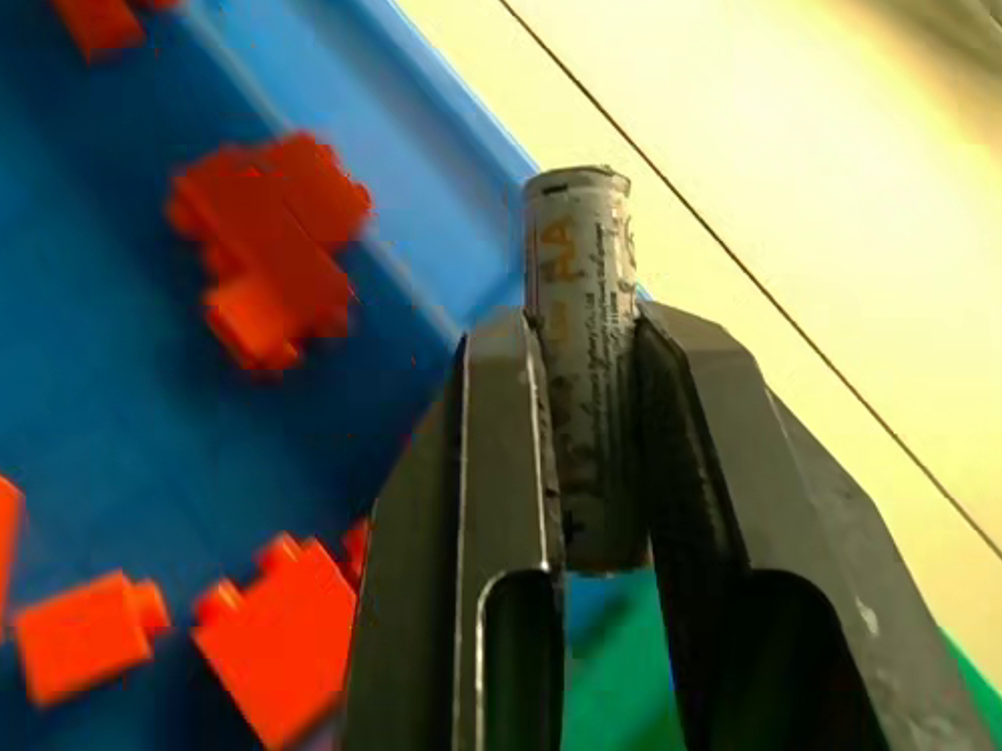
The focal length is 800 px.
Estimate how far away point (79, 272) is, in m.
0.181
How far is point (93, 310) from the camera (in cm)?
17.9
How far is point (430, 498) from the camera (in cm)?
6.6
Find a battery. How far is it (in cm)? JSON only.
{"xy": [579, 245], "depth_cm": 9.5}
